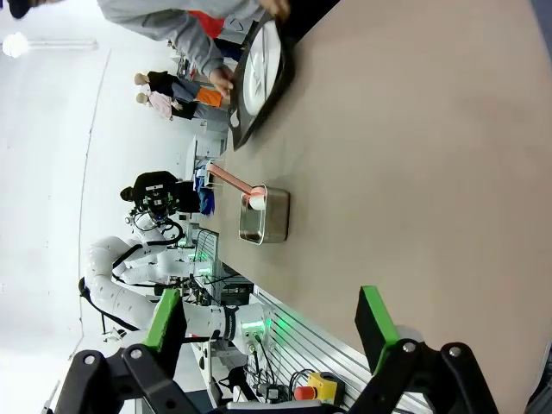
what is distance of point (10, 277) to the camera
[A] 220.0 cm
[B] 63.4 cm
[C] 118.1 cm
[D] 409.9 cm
D
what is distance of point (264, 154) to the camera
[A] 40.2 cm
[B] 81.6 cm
B
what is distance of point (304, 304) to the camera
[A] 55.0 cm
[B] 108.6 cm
A
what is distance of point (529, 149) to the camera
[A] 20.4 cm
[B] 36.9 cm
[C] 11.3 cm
A
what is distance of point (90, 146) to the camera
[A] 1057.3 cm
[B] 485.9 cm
B
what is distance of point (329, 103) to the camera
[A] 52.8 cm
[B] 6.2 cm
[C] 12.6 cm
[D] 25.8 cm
A
